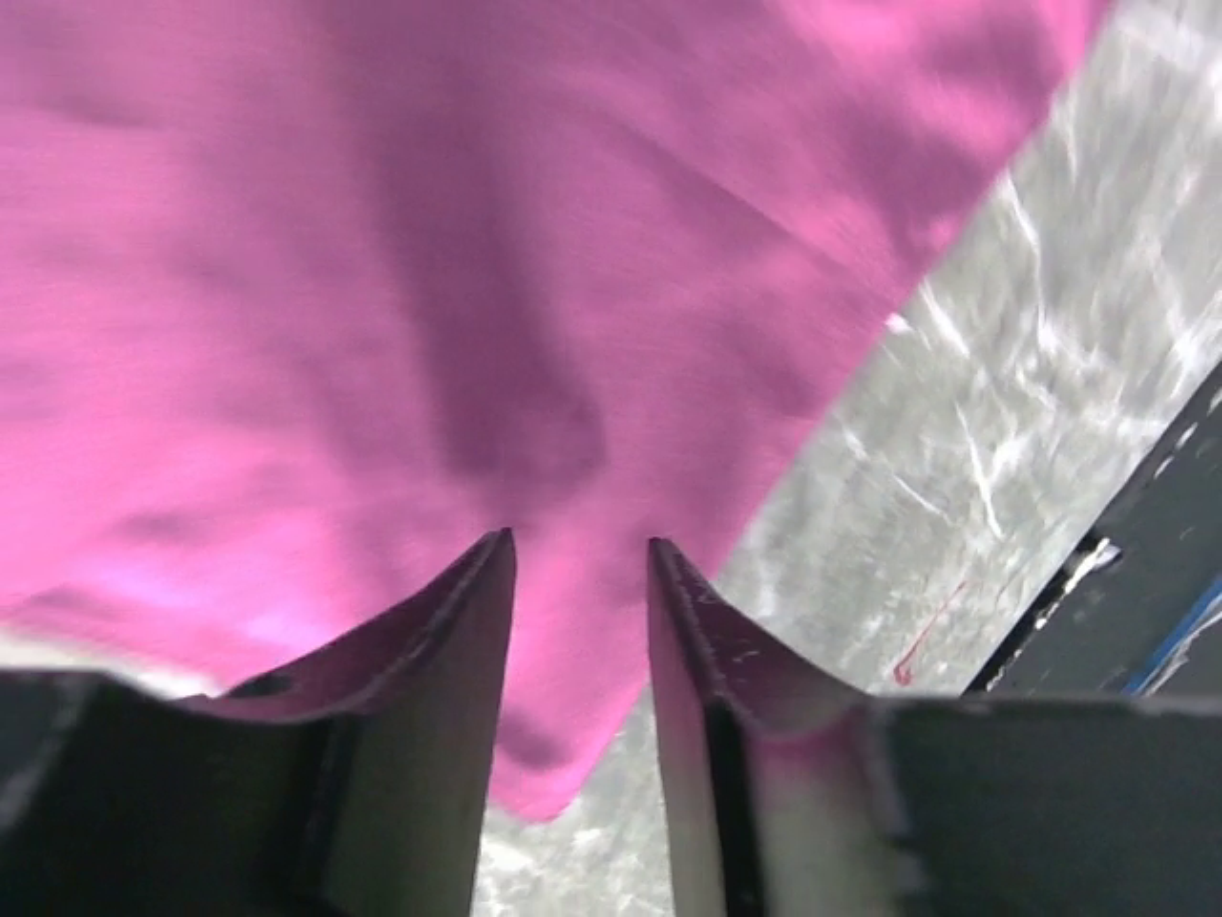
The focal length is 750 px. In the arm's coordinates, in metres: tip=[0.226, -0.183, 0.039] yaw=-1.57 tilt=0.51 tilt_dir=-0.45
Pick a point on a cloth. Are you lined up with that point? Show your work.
Cloth: pixel (375, 281)
Where the gripper would land: (552, 480)
Gap right in the picture ≈ -0.035 m
Gap up in the picture ≈ 0.048 m
Picture right, in the arm's axes = (cos(yaw), sin(yaw)) = (cos(-1.57), sin(-1.57)) = (0.001, -1.000)
Picture up, in the arm's axes = (-sin(yaw), cos(yaw)) = (1.000, 0.001)
Move = gap right × picture right + gap up × picture up = -0.035 × (0.001, -1.000) + 0.048 × (1.000, 0.001) = (0.048, 0.035) m
New position = tip + move = (0.226, -0.183) + (0.048, 0.035) = (0.274, -0.148) m
Distance to move = √(0.048² + 0.035²) = 0.059 m
Lined up (within 0.02 m)? 0.059 ≥ 0.02, so no
